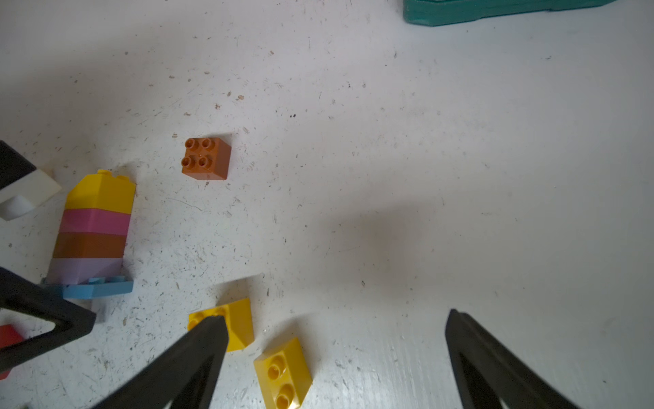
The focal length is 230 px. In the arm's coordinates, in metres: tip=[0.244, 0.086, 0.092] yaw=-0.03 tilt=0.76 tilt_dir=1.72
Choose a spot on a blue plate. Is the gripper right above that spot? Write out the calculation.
Blue plate: pixel (99, 288)
Spot straight below the gripper: (351, 302)
Gap right in the image ≈ -0.207 m
Gap up in the image ≈ 0.006 m
Image right, in the arm's axes = (cos(yaw), sin(yaw)) = (cos(-0.03), sin(-0.03)) = (1.000, -0.030)
Image up, in the arm's axes = (-sin(yaw), cos(yaw)) = (0.030, 1.000)
Move = gap right · image right + gap up · image up = -0.207 · (1.000, -0.030) + 0.006 · (0.030, 1.000) = (-0.207, 0.012) m
Goal = tip + move = (0.244, 0.086) + (-0.207, 0.012) = (0.037, 0.098) m
Length of the move = √((-0.207)² + 0.012²) = 0.207 m
Lined up (within 0.02 m)? 0.207 ≥ 0.02, so no
